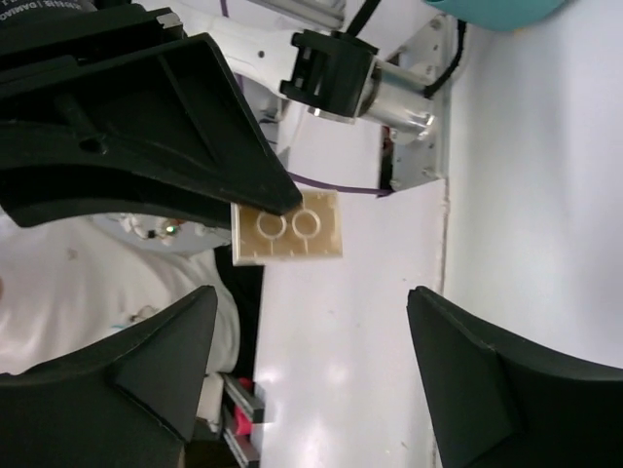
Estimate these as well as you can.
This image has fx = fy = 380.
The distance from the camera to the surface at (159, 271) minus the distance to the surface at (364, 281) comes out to 56 cm.
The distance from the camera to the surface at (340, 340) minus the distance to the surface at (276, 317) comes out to -26 cm.
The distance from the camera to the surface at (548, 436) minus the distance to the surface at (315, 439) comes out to -53 cm.
